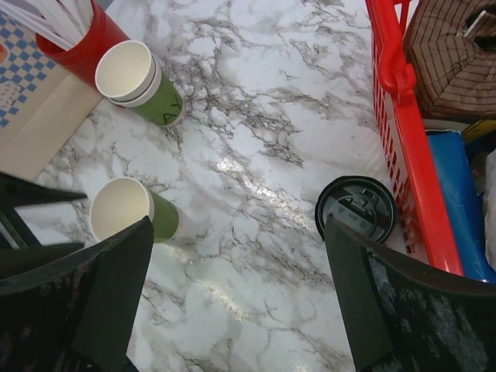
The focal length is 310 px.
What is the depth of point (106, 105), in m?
0.572
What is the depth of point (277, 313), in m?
0.403
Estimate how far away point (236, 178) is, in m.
0.465
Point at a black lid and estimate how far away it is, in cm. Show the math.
Location: (357, 201)
Edges: (316, 205), (396, 211)
Apparent span = sqrt((396 - 316)^2 + (211 - 205)^2) = 80 px
True span ≈ 9.2 cm
Distance = focal length * true span / apparent span = 310 * 9.2 / 80 = 35.6 cm
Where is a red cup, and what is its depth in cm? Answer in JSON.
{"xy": [80, 60], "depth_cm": 42.8}
